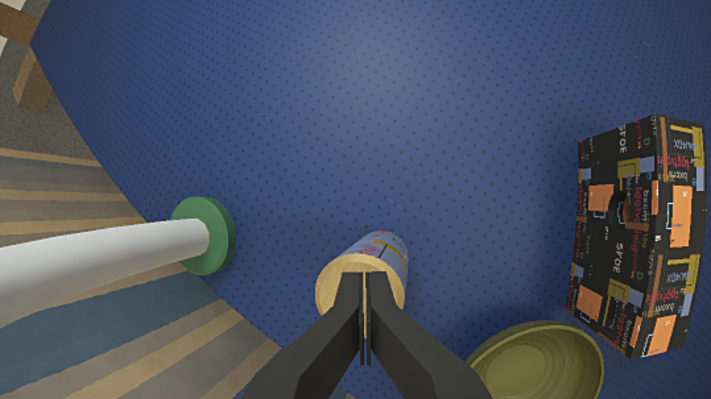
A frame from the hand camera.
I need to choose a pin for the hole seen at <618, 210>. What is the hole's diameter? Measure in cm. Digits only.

3.4

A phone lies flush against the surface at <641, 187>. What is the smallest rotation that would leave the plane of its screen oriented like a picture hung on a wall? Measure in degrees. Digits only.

0

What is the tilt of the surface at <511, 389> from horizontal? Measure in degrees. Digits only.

1

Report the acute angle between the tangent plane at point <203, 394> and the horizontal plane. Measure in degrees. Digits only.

90

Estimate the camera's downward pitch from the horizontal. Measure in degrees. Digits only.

79

